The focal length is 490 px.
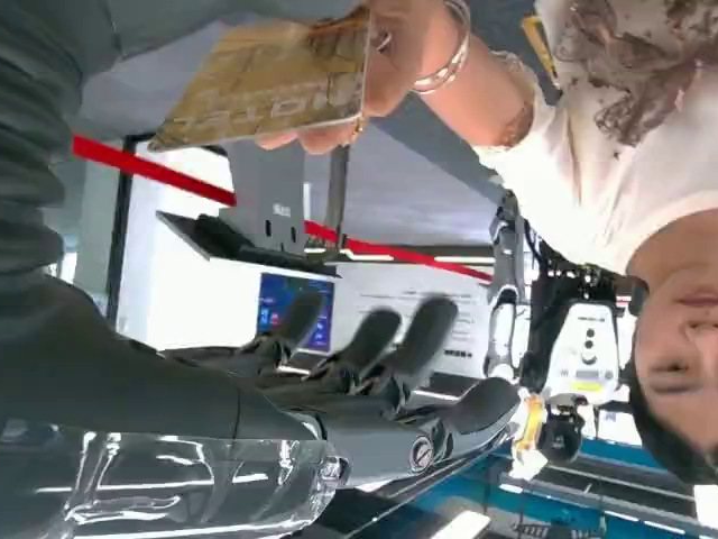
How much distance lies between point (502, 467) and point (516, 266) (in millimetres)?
3625

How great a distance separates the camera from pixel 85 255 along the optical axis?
348.0cm

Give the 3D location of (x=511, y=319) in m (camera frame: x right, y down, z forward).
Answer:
(0.586, 0.192, 1.830)

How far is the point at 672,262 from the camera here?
0.605 meters

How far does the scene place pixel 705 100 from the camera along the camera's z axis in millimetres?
589

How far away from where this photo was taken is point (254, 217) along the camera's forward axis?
4.566 ft

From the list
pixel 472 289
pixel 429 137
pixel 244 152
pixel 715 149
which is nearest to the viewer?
pixel 715 149

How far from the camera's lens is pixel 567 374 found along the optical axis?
1.745 m

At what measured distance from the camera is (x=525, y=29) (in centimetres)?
189.2

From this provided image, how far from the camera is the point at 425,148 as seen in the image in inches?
132.18

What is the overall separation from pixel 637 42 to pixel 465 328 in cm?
719.0

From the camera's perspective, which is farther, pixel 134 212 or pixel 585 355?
pixel 134 212

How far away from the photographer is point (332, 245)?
1.929 metres

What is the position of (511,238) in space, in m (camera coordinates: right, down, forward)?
(0.605, -0.122, 1.889)

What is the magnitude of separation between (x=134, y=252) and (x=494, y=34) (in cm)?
273.5

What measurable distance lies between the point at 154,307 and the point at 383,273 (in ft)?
16.169

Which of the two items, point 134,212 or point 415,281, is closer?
point 134,212
